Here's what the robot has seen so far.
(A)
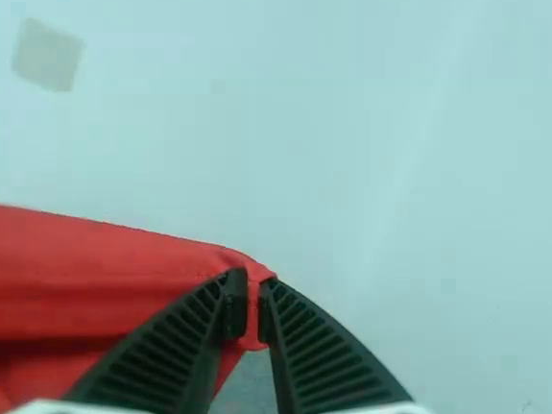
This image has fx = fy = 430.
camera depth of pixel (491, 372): 56.9 cm
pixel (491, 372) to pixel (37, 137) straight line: 62.1 cm
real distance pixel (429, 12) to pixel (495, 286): 38.4 cm
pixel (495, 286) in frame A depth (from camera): 57.2 cm
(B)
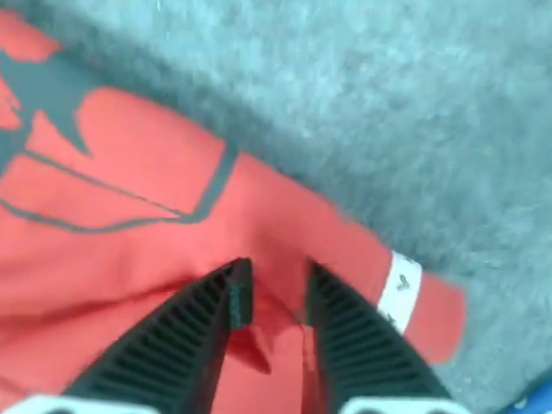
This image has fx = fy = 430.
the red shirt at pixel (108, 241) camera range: 14.5 cm
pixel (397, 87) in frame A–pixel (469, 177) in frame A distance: 16.4 cm
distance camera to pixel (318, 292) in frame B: 11.5 cm
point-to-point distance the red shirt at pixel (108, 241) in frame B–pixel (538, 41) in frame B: 14.6 cm
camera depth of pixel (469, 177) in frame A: 60.6 cm
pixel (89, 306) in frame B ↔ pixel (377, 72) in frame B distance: 12.4 cm
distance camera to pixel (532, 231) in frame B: 14.9 cm
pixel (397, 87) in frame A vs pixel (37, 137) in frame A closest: pixel (37, 137) in frame A
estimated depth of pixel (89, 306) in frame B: 15.4 cm
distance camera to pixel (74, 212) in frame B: 14.1 cm
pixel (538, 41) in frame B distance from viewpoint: 12.4 cm
